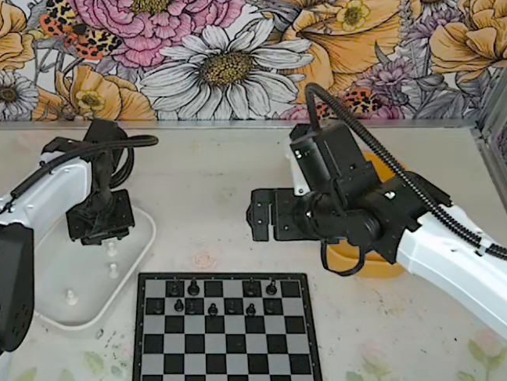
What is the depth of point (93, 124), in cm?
86.2
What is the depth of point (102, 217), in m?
0.886
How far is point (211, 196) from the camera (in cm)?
113.5
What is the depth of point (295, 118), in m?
1.294
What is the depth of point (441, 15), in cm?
110.1
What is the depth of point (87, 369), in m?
0.907
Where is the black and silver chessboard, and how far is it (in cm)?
(239, 371), 88.8 cm
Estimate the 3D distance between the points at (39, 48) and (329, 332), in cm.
74.0
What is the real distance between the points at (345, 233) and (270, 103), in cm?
68.1
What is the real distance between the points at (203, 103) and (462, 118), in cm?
57.0
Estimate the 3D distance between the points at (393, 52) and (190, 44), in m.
0.396
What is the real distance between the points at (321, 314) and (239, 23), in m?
0.540
